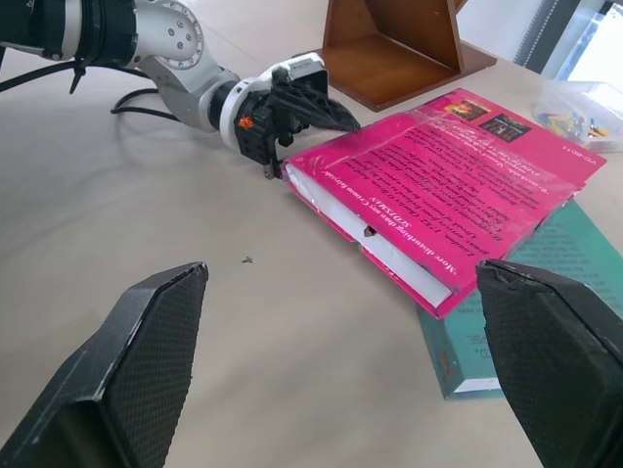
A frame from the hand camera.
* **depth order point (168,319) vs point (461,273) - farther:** Point (461,273).
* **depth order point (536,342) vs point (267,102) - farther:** Point (267,102).
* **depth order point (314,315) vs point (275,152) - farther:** Point (275,152).
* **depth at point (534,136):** 35.6 cm.
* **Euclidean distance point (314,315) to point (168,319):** 20.6 cm.
